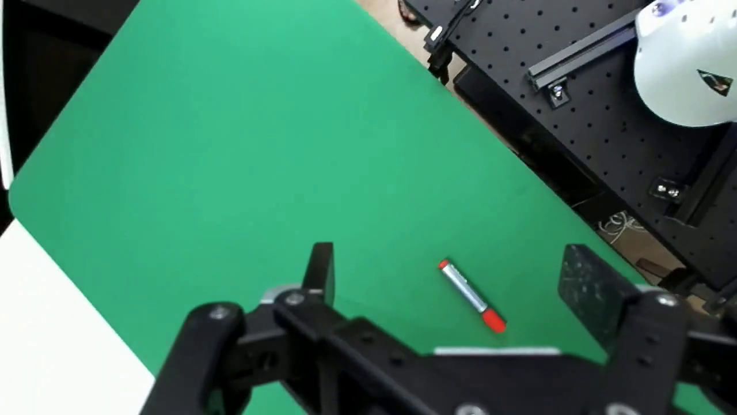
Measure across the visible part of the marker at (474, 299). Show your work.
Physical size ≈ 13.0 cm
Endpoints: (440, 262), (503, 331)
Size in the image = √((503 - 440)² + (331 - 262)²) = 93 px
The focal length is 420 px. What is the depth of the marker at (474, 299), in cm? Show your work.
Distance from the camera = focal length · physical size / size in the image = 420 · 13.0 / 93 = 58.7 cm
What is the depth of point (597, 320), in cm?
13.6
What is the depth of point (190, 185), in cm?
70.5
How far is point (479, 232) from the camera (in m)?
0.61
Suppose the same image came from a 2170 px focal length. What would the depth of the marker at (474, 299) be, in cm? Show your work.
Distance from the camera = focal length · physical size / size in the image = 2170 · 13.0 / 93 = 303.3 cm
